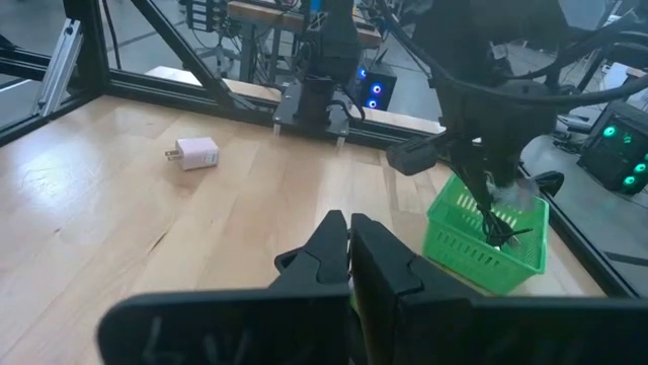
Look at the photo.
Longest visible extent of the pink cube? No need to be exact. Approx. 63 millimeters
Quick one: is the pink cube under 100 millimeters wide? Yep
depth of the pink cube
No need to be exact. Approx. 404 millimeters
